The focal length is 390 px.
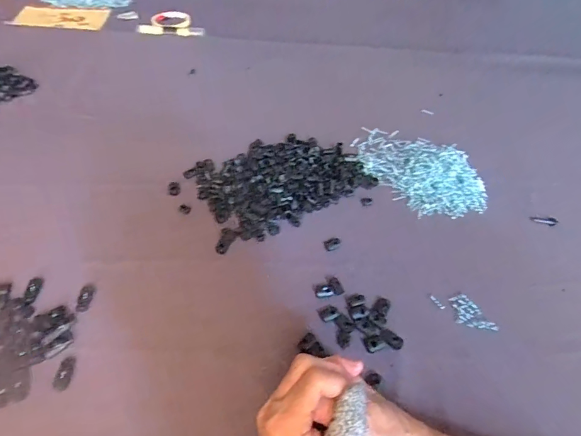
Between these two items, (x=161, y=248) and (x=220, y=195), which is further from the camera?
(x=220, y=195)

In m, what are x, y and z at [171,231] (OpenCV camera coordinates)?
(-0.157, 0.018, 0.514)

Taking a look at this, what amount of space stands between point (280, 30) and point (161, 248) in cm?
129.0

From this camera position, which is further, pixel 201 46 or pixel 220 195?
pixel 201 46

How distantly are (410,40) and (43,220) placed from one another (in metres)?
1.21

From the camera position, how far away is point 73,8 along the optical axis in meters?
1.01

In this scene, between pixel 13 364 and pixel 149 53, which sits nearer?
pixel 13 364

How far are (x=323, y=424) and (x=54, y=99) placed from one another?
0.72 metres

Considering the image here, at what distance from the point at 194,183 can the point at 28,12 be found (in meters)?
0.81

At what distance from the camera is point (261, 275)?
0.47m

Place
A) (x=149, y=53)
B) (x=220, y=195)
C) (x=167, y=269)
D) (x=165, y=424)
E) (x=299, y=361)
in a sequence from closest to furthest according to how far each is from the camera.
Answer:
(x=299, y=361) < (x=165, y=424) < (x=167, y=269) < (x=220, y=195) < (x=149, y=53)

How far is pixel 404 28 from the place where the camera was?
1.29 meters

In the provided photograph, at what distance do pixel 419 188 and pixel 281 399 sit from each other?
1.262 ft

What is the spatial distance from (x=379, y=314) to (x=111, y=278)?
314 mm

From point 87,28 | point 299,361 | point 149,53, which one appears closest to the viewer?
point 299,361

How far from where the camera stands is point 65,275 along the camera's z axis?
0.46 metres

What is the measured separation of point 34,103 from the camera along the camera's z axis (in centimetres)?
69.7

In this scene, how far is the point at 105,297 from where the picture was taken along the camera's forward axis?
443 mm

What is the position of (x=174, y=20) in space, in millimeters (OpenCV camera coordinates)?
(-301, -514, 1014)

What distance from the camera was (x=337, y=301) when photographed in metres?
0.45

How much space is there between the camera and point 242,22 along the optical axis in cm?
152.3

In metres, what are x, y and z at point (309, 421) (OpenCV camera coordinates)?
(0.014, 0.149, 0.285)

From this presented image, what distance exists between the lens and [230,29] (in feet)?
5.05
